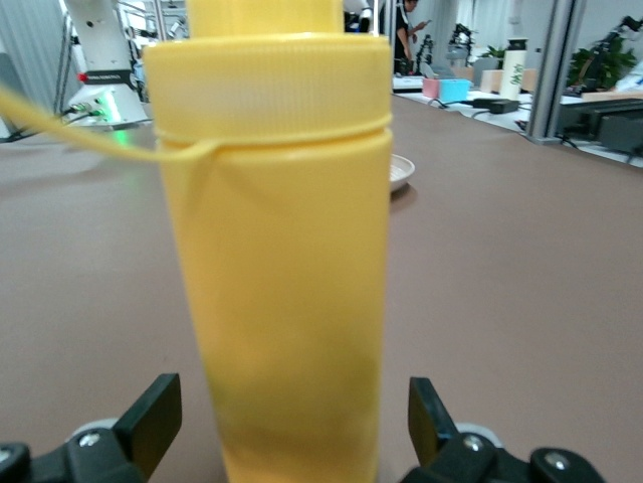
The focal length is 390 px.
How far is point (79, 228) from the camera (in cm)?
42.5
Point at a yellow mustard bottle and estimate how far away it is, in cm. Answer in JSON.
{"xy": [279, 215], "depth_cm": 7.7}
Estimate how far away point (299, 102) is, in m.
0.068
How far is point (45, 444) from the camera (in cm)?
18.2
